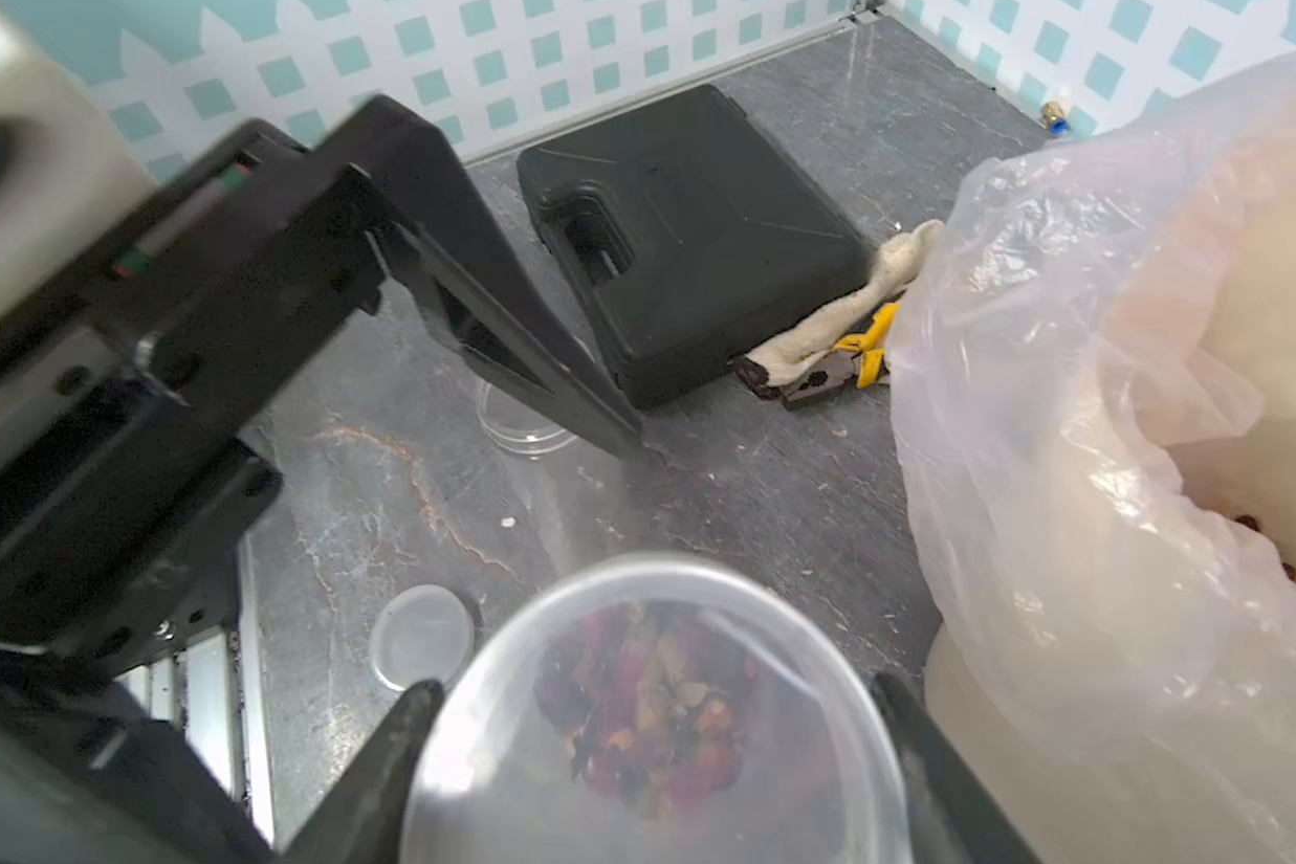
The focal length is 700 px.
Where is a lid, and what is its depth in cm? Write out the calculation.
Location: (659, 815)
Edge pixels: (418, 769), (898, 769)
Apparent size = 898 - 418 = 480 px
True size ≈ 5.6 cm
Depth = focal length * true size / apparent size = 700 * 5.6 / 480 = 8.2 cm
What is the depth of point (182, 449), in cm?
15.3
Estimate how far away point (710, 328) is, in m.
0.453
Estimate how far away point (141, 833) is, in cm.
11.6
